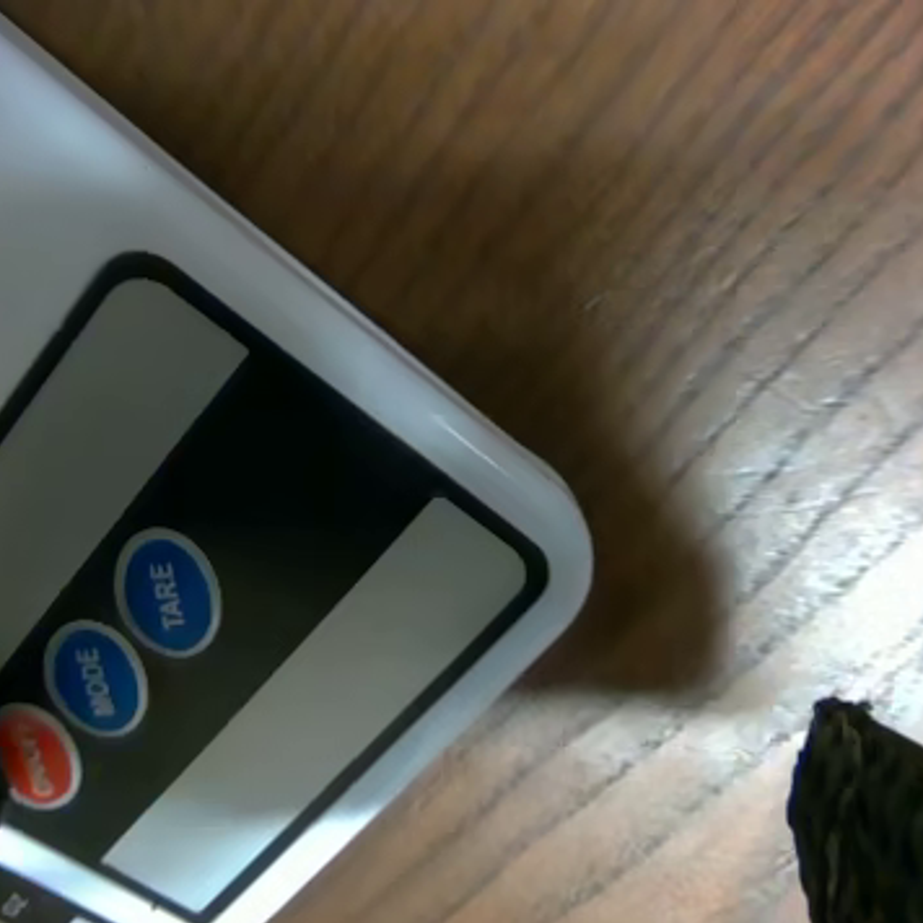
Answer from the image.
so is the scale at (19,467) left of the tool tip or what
yes
